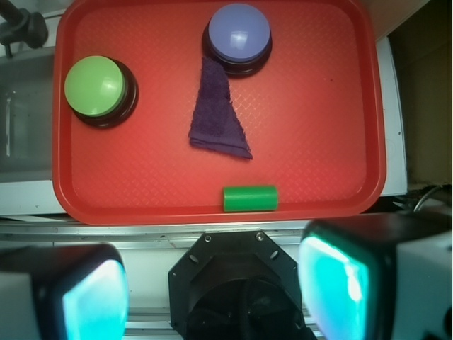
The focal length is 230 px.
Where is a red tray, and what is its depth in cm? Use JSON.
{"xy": [318, 128], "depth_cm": 28.7}
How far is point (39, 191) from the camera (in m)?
0.28
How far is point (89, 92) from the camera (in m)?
0.25
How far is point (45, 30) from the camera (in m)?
0.29
